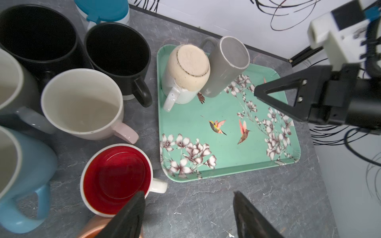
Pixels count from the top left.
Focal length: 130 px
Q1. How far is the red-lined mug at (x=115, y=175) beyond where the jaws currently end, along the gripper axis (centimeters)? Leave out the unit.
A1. 10.9

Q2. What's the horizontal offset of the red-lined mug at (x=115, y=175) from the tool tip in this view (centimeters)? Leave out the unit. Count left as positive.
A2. +12.7

